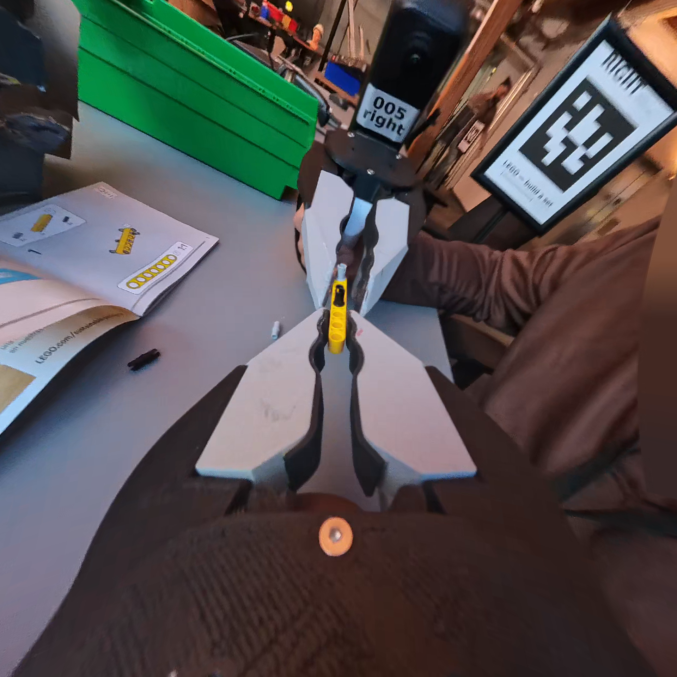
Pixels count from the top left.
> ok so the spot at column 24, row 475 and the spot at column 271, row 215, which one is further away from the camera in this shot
The spot at column 271, row 215
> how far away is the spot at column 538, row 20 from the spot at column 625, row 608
747.2 cm
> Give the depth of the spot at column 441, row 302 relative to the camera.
39.1 cm
